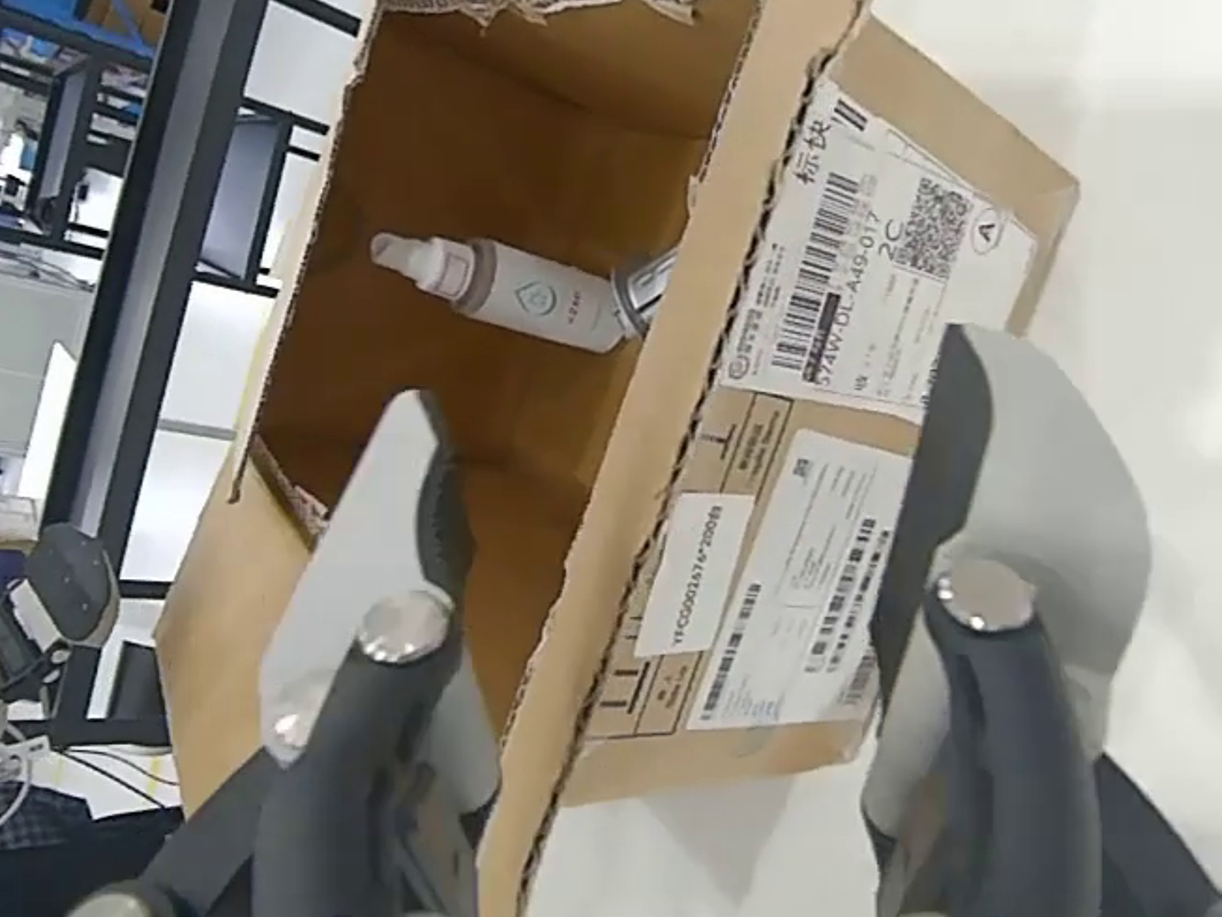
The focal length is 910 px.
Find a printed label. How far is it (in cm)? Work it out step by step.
Location: (795, 661)
Opposite edges: (773, 725), (866, 446)
Span in pixels = √((866 - 773)² + (725 - 446)²) = 294 px
Actual span ≈ 10.0 cm
Distance = focal length × actual span / span in pixels = 910 × 10.0 / 294 = 31.0 cm
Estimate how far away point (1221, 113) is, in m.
0.292
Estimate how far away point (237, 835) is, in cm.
7.6
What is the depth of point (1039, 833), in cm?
6.7
